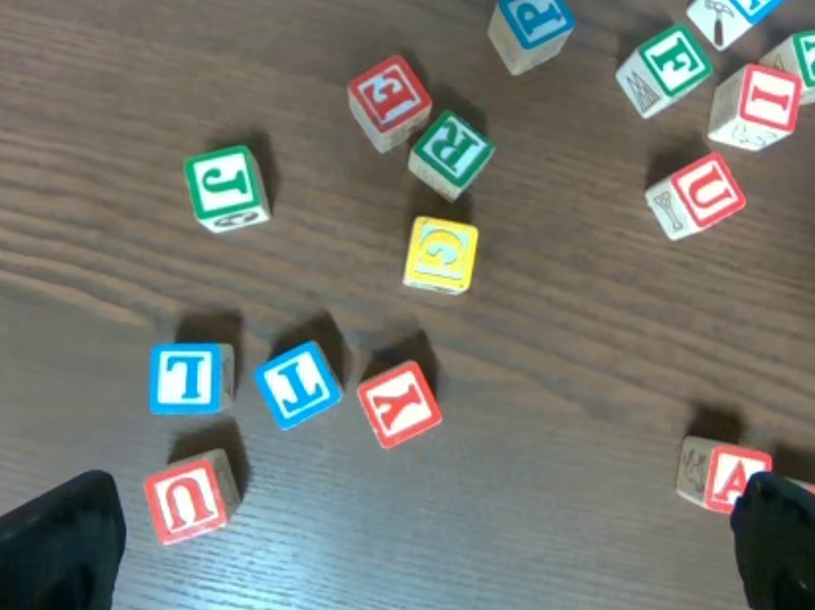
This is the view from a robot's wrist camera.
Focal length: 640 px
In the frame, is the cube at pixel (666,68) left or right of the gripper jaws?
right
Is the red-lettered block at pixel (399,401) located left or right of the gripper in the camera view?
left
In the camera image, is the cube at pixel (666,68) up or down from the red-lettered block at pixel (399,401)?
up
If the gripper were moved 60 cm forward, would its fingertips stop short of the cube at pixel (666,68)? Reply YES or NO.
NO
Would advancing the gripper 30 cm along its pointing direction carry the fingertips beyond the point level with the red-lettered block at pixel (399,401)? Reply YES or NO.
YES
